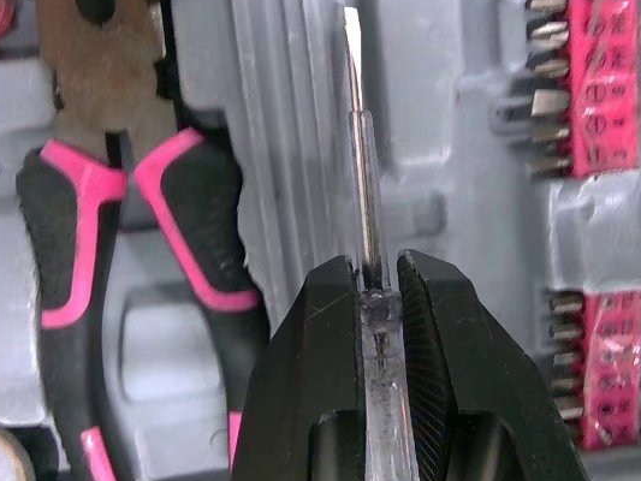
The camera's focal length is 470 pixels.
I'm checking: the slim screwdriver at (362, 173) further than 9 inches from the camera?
no

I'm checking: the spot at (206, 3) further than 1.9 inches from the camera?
yes

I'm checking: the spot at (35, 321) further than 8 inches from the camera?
no

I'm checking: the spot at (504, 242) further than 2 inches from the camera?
yes

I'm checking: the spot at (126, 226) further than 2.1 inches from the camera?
yes

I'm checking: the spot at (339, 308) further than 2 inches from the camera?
yes

